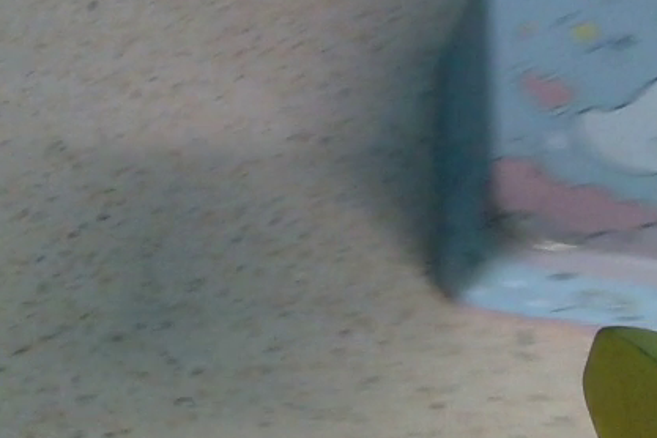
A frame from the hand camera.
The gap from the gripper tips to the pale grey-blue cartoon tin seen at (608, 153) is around 124 millimeters.
